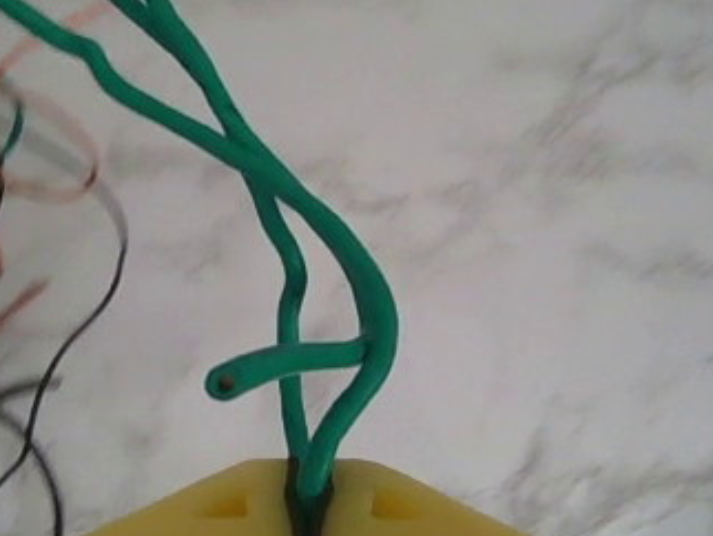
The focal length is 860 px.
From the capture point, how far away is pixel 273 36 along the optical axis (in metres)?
0.364

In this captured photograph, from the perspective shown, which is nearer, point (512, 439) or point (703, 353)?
point (512, 439)

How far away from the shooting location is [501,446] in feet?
1.141

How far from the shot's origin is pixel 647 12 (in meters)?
0.475

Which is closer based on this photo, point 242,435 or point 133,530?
point 133,530

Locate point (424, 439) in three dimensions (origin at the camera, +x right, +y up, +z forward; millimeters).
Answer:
(25, -65, 334)

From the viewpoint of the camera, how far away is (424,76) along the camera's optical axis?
1.287ft

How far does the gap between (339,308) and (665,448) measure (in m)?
0.160

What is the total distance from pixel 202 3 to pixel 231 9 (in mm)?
12

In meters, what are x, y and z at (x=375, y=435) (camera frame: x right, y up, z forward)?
(0.007, -0.062, 0.326)

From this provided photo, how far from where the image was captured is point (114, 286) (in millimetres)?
300

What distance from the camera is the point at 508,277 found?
0.376m

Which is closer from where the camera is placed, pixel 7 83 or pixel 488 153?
pixel 7 83

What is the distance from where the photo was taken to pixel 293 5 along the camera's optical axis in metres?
0.374

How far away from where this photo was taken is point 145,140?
0.323m

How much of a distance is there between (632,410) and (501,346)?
0.224 ft
